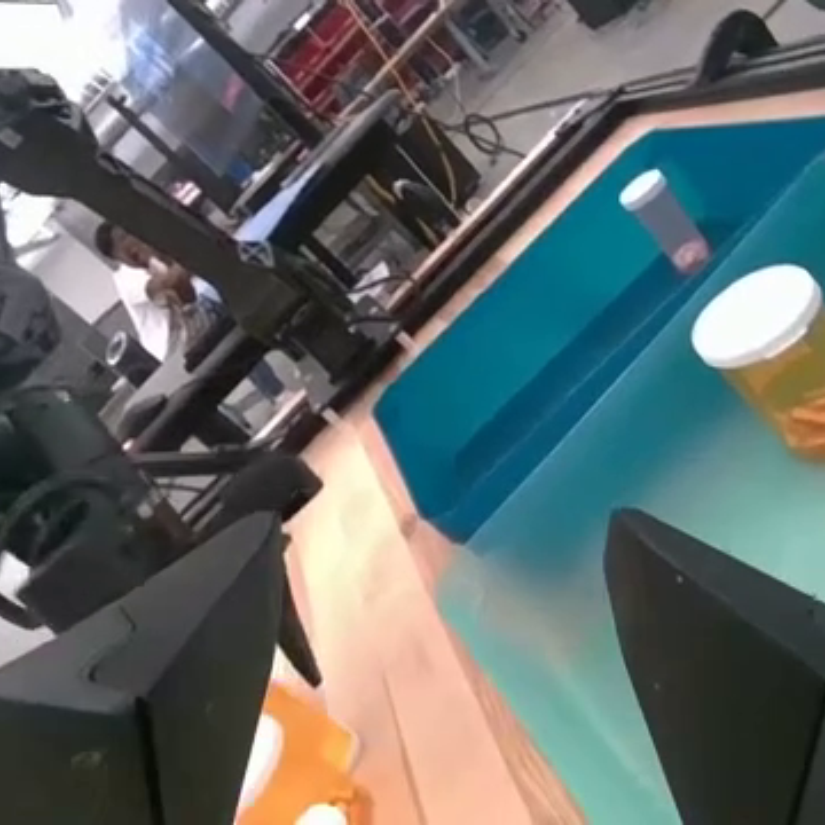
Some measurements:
> whats the distance to the white cap at pixel x=755, y=319 from the gripper fingers
I need it in centimeters. Leave out the unit.
20.9
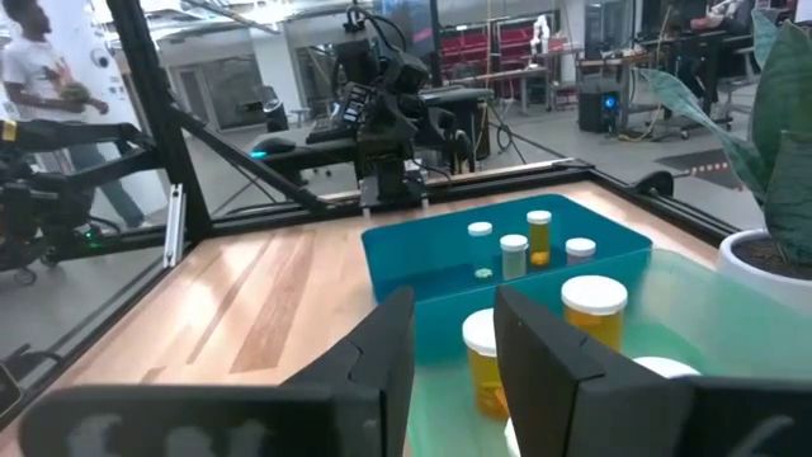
> whats the distance to the white cap at pixel x=593, y=293 from the gripper fingers
I need it in centimeters. Leave out the unit.
23.1
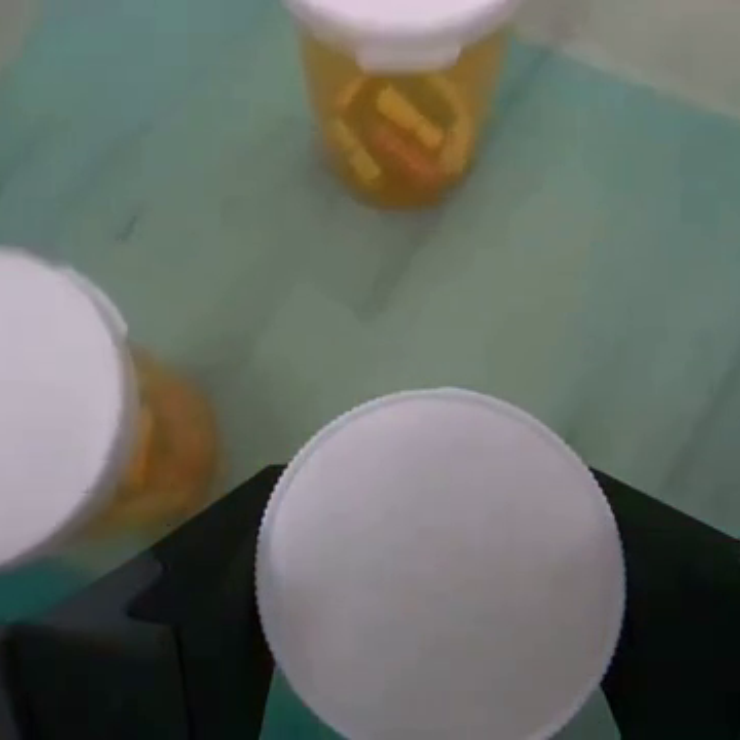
> whats the distance to the white cap at pixel x=440, y=568 from the gripper fingers
I need it in centimeters. Leave out the unit.
3.8
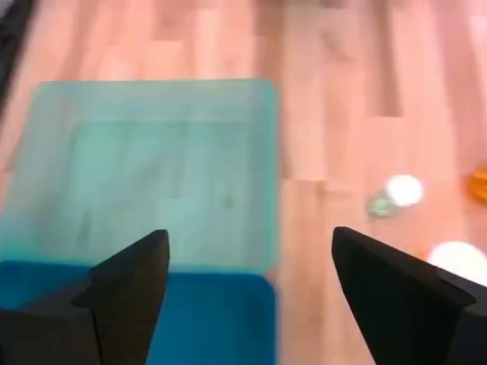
> whats the distance to the white cap at pixel x=455, y=257 from the gripper fingers
I need it in centimeters. Leave out the unit.
23.1
